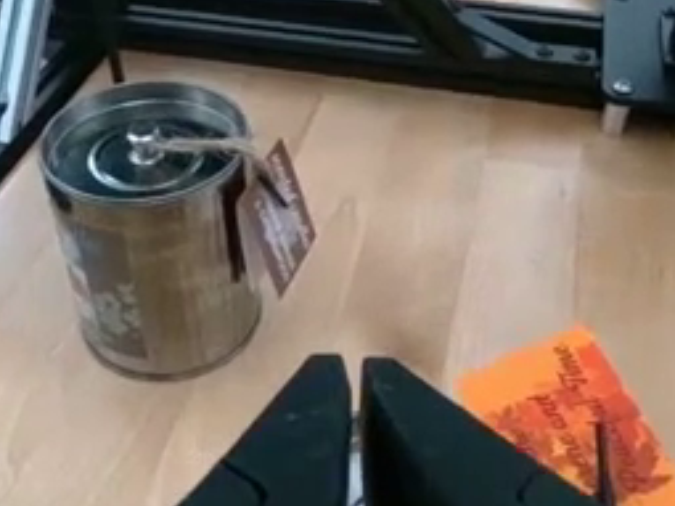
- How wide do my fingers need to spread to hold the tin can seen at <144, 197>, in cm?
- Approximately 6 cm.
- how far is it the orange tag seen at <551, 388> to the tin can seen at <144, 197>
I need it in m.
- Approximately 0.15 m.
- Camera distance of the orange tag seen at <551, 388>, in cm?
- Approximately 20 cm.
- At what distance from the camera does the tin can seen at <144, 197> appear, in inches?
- Approximately 11 in.
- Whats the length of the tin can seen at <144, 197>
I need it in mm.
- Approximately 113 mm.
